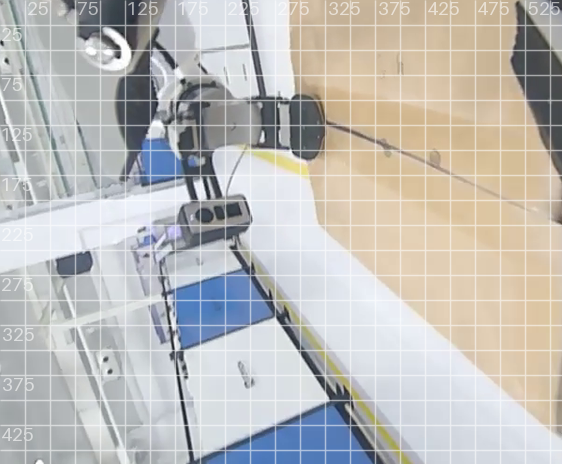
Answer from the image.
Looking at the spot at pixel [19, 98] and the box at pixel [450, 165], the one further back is the spot at pixel [19, 98].
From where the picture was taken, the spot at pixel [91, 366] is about 619.6 centimeters away.
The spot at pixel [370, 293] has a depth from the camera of 245.8 centimeters.
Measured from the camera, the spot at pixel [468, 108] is 20.1 centimeters away.
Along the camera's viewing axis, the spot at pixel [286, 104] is 40.2 centimeters out.
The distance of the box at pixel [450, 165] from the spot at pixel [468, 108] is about 3.6 centimeters.
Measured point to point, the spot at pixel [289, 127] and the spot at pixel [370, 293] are 215.3 centimeters apart.
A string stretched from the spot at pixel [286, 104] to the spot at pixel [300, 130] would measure 2.8 centimeters.
